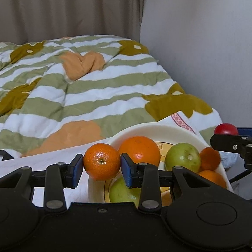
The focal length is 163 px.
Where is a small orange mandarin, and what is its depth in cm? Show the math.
Position in the image: (101, 161)
Opposite edges: (102, 143), (102, 181)
Apparent size = 181 − 143 = 38 px
Real size ≈ 3.4 cm
Distance from the camera = focal length × real size / apparent size = 163 × 3.4 / 38 = 14.6 cm
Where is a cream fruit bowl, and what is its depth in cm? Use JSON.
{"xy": [149, 128], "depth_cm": 24.0}
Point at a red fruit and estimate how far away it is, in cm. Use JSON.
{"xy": [225, 129], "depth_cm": 14.3}
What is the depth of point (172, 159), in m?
0.193
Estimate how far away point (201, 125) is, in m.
0.404
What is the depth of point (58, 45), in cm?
88.8
